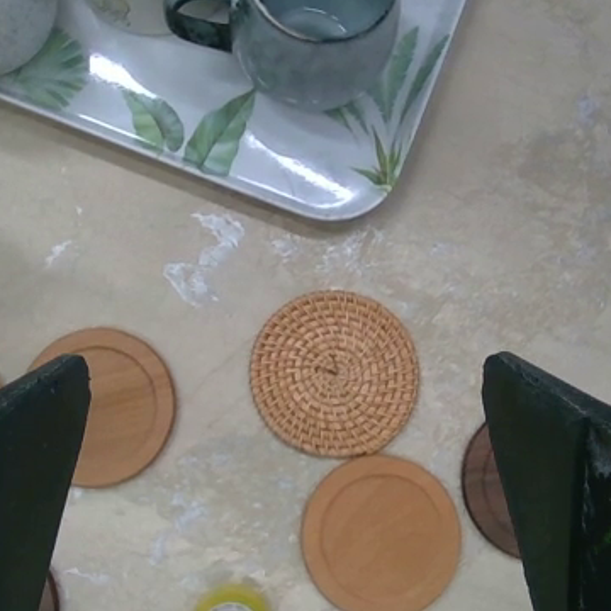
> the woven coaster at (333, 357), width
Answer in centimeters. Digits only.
9.9
